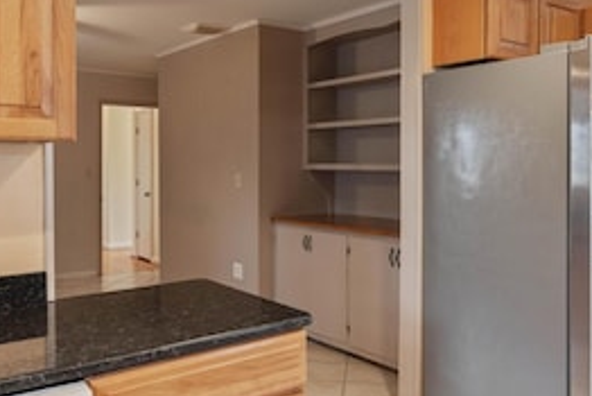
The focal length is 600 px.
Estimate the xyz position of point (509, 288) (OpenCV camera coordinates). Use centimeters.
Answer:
(90, 37, 254)

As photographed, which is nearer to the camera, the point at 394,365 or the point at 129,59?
the point at 394,365

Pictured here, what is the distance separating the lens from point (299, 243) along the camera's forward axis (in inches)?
175

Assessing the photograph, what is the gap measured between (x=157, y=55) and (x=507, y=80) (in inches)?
169

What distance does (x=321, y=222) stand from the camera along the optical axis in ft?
14.2

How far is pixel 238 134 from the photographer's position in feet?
16.0

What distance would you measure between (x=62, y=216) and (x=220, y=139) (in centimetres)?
244

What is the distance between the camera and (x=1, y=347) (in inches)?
58.4

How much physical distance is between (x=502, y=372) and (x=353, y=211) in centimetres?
246

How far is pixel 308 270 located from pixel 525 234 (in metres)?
2.12

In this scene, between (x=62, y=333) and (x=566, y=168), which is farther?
(x=566, y=168)

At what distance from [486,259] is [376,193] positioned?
2095 mm

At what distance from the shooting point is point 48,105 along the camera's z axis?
5.32 ft

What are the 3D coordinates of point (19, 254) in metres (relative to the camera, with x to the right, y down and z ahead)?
(-0.88, 0.18, 1.92)

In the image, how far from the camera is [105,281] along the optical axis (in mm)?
6573

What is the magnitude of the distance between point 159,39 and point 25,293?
384cm

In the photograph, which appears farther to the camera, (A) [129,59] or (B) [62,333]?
(A) [129,59]

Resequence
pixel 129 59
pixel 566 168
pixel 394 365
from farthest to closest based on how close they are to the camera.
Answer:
1. pixel 129 59
2. pixel 394 365
3. pixel 566 168

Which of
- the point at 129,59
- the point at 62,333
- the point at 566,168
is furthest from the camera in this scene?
the point at 129,59

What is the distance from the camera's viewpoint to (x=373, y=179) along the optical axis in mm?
4710

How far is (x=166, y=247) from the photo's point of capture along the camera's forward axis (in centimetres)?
602

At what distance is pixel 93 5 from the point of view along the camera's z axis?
4225mm

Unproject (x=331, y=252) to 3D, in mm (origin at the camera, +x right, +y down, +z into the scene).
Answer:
(244, 365, 4161)
